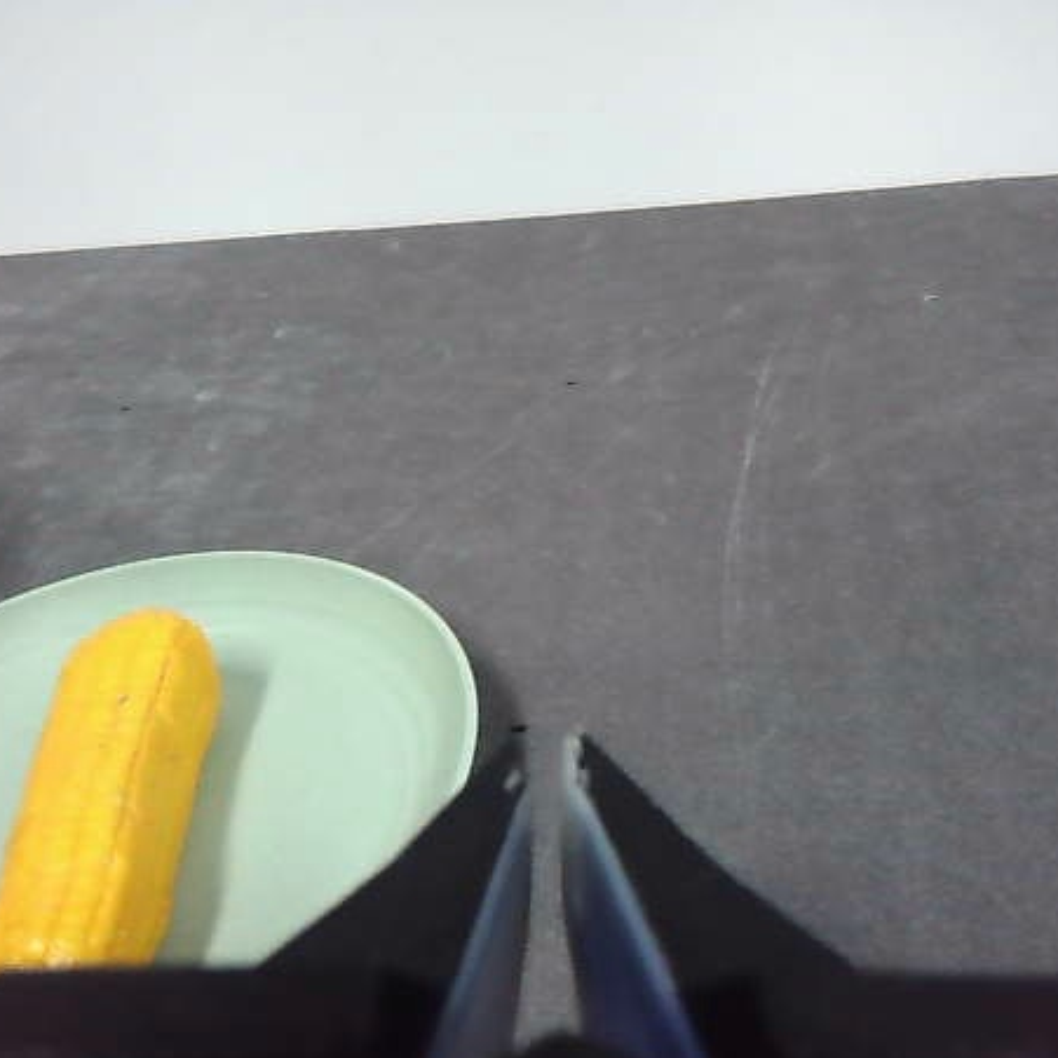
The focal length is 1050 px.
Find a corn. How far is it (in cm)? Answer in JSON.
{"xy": [111, 791], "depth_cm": 25.2}
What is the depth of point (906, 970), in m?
0.237
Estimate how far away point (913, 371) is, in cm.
48.6
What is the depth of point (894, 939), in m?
0.244
